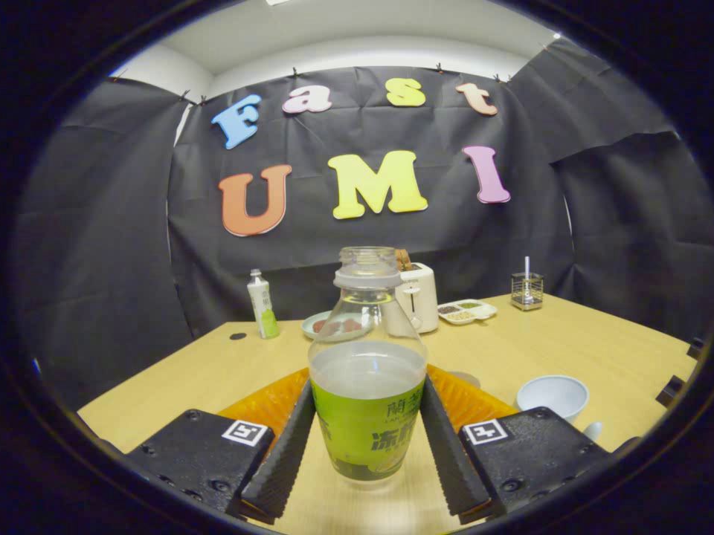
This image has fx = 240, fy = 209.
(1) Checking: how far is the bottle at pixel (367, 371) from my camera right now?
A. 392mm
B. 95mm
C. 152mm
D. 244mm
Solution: B
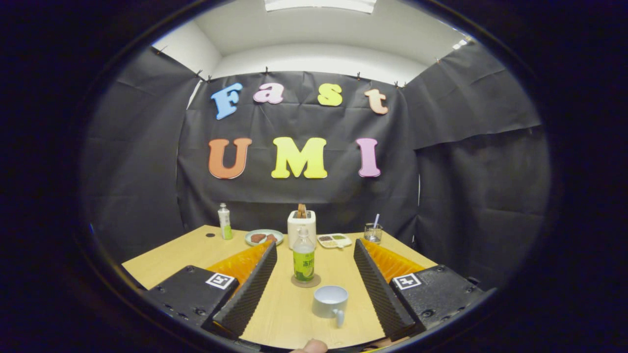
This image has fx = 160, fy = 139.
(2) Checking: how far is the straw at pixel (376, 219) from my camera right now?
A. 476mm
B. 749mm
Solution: B
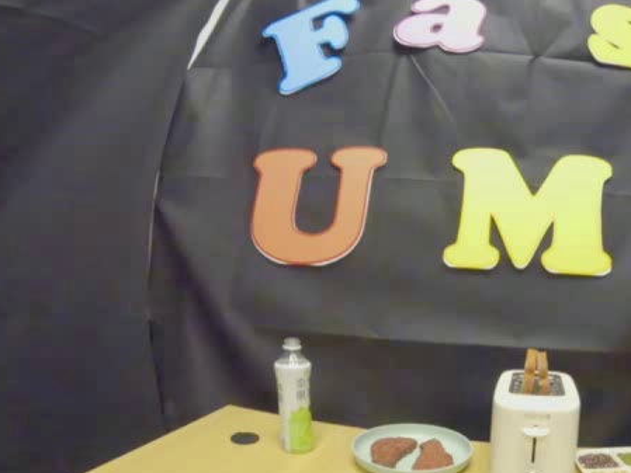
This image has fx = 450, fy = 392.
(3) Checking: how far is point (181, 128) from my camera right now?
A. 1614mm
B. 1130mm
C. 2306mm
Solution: B
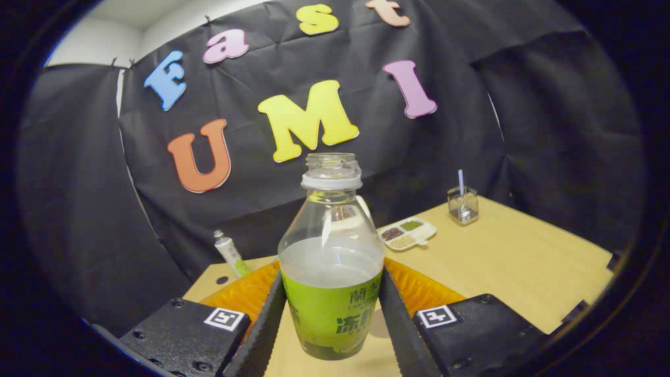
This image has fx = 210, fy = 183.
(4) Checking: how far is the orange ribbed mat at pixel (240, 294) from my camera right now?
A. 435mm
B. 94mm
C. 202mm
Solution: B
